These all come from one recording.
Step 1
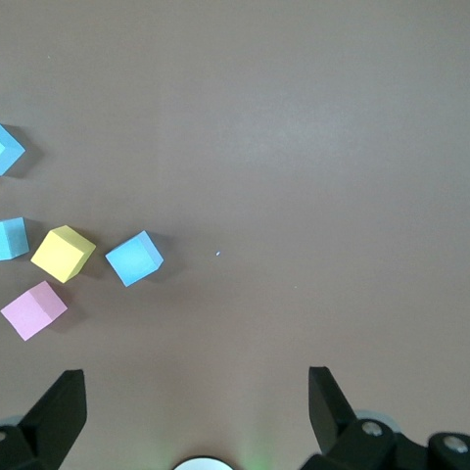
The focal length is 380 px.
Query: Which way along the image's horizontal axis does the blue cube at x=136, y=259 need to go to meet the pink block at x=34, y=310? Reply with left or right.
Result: left
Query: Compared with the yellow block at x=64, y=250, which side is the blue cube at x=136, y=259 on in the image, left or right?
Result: right
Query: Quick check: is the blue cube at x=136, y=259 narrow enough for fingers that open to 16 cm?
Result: yep
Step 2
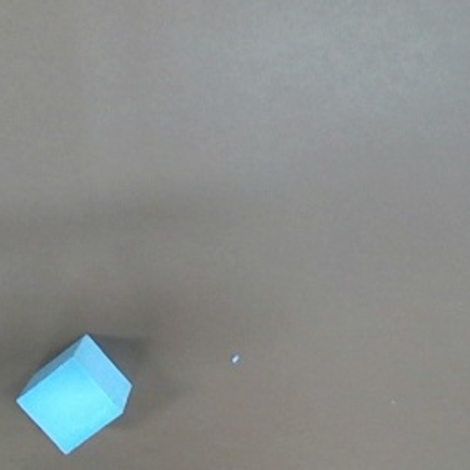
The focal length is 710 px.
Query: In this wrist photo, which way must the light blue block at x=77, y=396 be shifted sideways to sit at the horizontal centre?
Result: right
